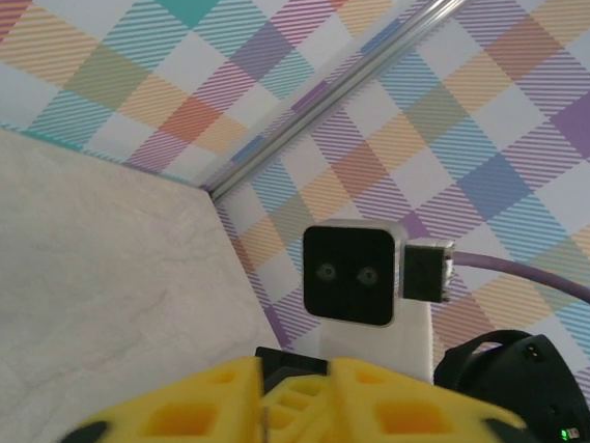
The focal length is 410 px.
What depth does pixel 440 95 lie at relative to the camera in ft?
2.538

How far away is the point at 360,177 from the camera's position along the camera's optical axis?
82.8cm

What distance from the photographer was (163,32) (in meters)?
0.564

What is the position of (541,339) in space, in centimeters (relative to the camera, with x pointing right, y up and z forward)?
(13.6, -6.5, 22.2)

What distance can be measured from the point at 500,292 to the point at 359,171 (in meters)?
0.341

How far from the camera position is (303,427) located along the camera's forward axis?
0.379 feet

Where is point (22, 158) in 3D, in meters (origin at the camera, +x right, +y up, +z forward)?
(-0.358, 0.083, 0.528)

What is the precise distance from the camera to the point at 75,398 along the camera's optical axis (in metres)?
0.399

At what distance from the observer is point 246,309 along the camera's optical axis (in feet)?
2.469

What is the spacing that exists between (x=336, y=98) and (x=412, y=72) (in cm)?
15.7

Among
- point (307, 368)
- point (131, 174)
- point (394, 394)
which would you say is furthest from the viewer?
point (131, 174)

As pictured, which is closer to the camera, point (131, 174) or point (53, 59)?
point (53, 59)

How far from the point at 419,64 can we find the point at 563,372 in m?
0.720

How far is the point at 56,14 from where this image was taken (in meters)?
0.474

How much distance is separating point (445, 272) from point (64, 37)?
544 mm

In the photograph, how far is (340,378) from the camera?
77mm

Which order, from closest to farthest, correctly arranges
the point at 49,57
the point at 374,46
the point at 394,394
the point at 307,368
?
1. the point at 394,394
2. the point at 307,368
3. the point at 49,57
4. the point at 374,46

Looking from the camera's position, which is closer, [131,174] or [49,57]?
[49,57]

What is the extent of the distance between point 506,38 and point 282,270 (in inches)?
24.16

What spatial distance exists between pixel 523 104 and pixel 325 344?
69.6cm

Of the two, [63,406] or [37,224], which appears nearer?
[63,406]

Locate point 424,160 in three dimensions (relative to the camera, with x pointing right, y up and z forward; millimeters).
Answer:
(245, 116, 772)

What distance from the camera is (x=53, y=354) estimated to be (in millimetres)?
408
